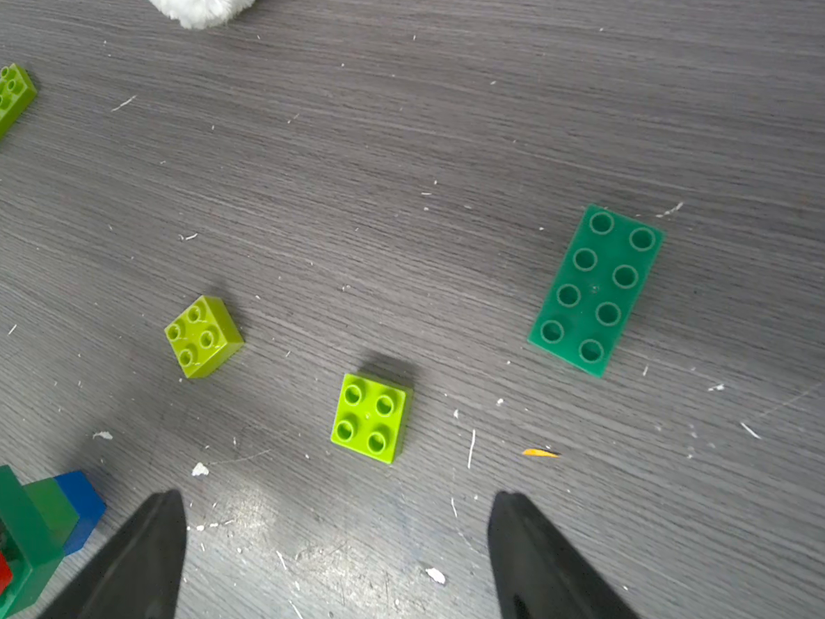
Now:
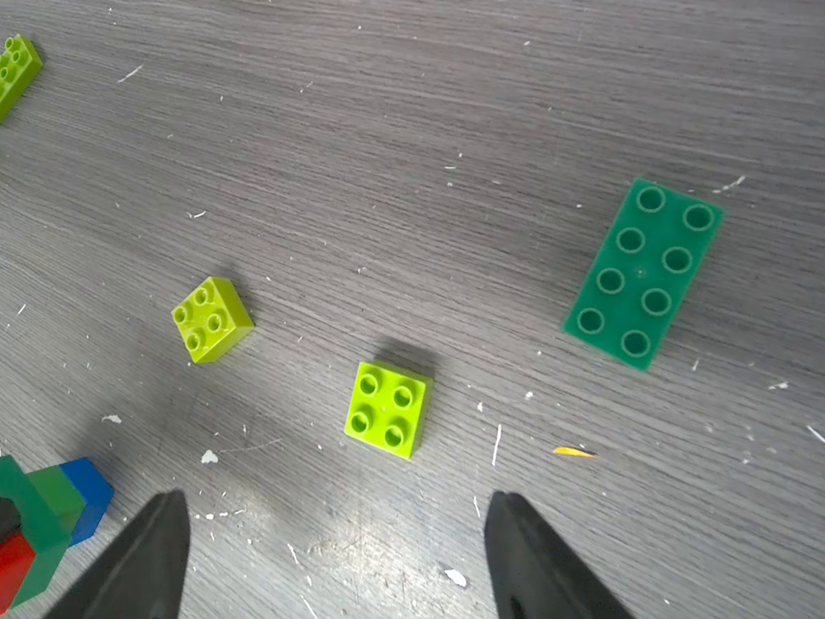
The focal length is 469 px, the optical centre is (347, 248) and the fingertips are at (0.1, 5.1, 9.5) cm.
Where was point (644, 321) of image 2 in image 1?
[598, 331]
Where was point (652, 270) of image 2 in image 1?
[604, 286]
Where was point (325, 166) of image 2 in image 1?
[311, 191]
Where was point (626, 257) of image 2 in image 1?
[581, 274]
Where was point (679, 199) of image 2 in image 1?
[626, 223]
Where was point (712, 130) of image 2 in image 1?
[654, 162]
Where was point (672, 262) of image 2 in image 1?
[621, 278]
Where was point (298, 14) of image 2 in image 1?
[286, 52]
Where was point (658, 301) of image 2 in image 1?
[609, 313]
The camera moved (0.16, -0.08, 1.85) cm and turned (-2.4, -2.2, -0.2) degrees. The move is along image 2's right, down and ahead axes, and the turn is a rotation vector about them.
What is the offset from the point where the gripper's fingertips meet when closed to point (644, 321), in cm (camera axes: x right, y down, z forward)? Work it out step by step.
Same point in image 1: (598, 331)
Lens distortion: small
Without the rotation = (598, 331) rotated by (2.4, 2.2, 0.2) degrees = (620, 313)
Disparity in x = 620 - 644 = -24 px
Pixels from centre = 620 - 347 = 273 px
Depth = (focal length · move right - pixels from centre · move ahead) / disparity = (469 · 0.16 - 273 · 1.85) / (-24) = (75.04 - 505.05) / (-24) = -430.01 / (-24) = 17.9 cm
Right of the camera ≈ 11.4 cm
Down from the camera ≈ 2.6 cm
From the fingertips = (right, down, depth) - fingertips = (11.4, 2.6, 17.9) - (0.1, 5.1, 9.5) = (11.3, -2.5, 8.4) cm
Would closing now pinch that exact spot? no
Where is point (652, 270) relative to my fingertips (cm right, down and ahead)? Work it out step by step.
Same point in image 1: (604, 286)
Lens distortion: small
Without the rotation = (604, 286) rotated by (2.4, 2.2, 0.2) degrees = (627, 268)
Disparity in x = 627 - 652 = -25 px
Pixels from centre = 627 - 347 = 280 px
Depth = (focal length · move right - pixels from centre · move ahead) / disparity = (469 · 0.16 - 280 · 1.85) / (-25) = (75.04 - 518) / (-25) = -442.96 / (-25) = 17.7 cm
Right of the camera = (x - centre x) · depth / focal length = (652 - 347) · 17.7 / 469 = 11.5 cm
Down from the camera = (y - centre y) · depth / focal length = (270 - 248) · 17.7 / 469 = 0.8 cm
From the fingertips = (right, down, depth) - fingertips = (11.5, 0.8, 17.7) - (0.1, 5.1, 9.5) = (11.4, -4.3, 8.2) cm
Would closing now pinch that exact spot? no
